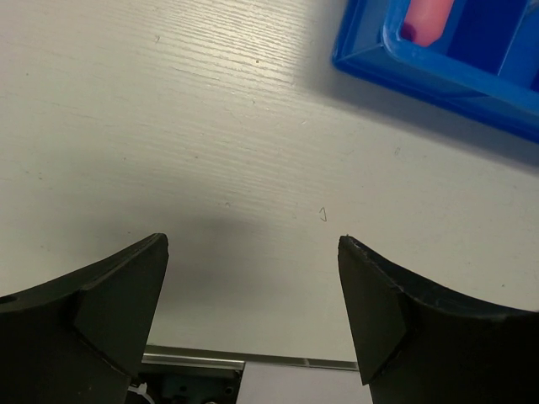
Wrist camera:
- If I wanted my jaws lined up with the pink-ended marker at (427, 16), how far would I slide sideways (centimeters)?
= 10.4 to the right
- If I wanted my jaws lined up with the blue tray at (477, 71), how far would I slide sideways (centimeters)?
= 11.7 to the right
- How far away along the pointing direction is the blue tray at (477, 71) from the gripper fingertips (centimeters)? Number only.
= 8.2
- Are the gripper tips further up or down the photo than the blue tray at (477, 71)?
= down
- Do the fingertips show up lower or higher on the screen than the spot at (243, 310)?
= higher
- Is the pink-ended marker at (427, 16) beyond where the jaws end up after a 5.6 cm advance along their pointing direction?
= yes
